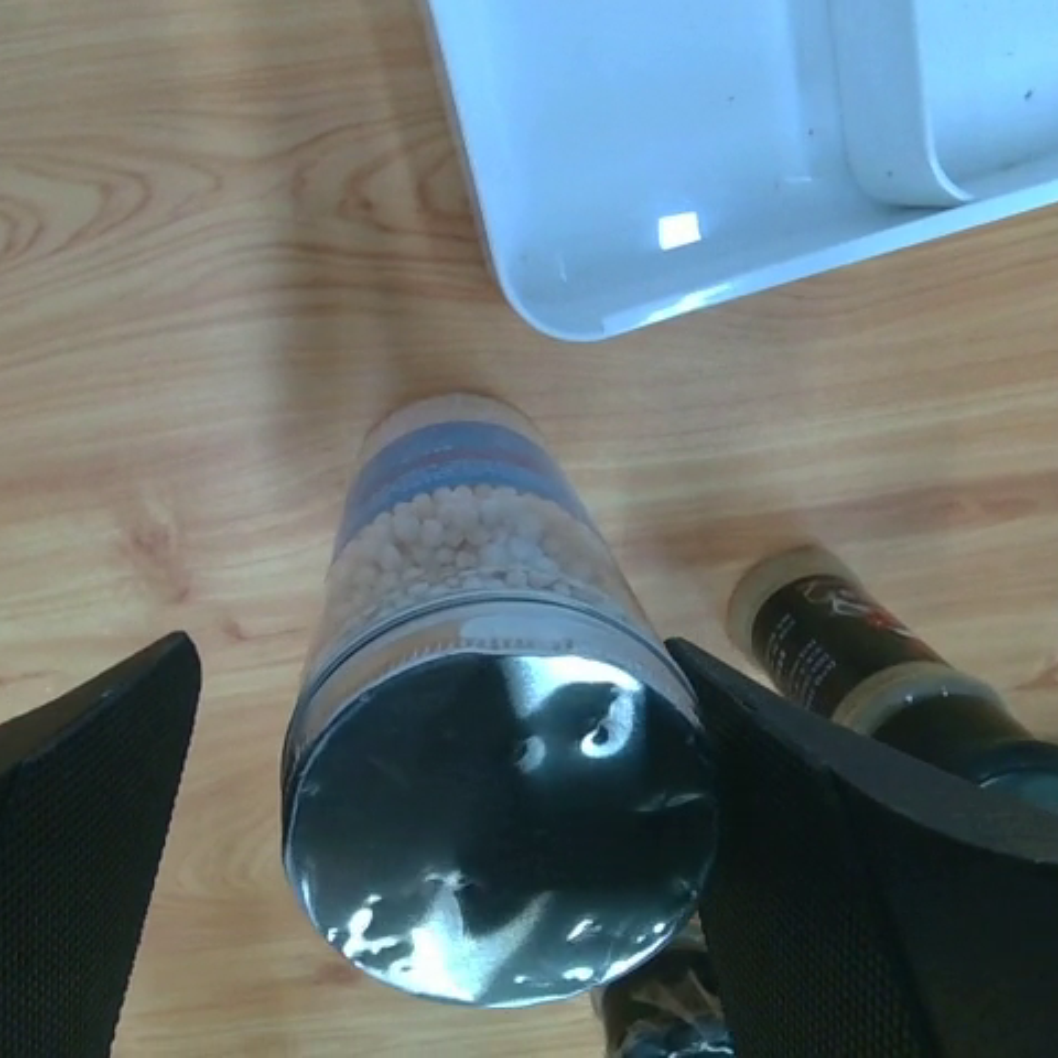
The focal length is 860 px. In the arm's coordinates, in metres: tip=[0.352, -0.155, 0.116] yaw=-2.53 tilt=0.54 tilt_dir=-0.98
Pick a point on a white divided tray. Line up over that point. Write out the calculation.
White divided tray: pixel (677, 155)
Going straight down, the gripper lands at: (424, 654)
Offset right in the image ~ 0.063 m
Offset up in the image ~ 0.089 m
Image right, in the arm's axes = (cos(yaw), sin(yaw)) = (cos(-2.53), sin(-2.53)) = (-0.819, -0.574)
Image up, in the arm's axes = (-sin(yaw), cos(yaw)) = (0.574, -0.819)
Move = offset right * image right + offset up * image up = 0.063 * (-0.819, -0.574) + 0.089 * (0.574, -0.819) = (-0.001, -0.109) m
Target = tip + move = (0.352, -0.155) + (-0.001, -0.109) = (0.351, -0.264) m
Length of the move = sqrt((-0.001)**2 + (-0.109)**2) = 0.109 m
Lined up already (within 0.02 m)? 0.109 >= 0.02, so no
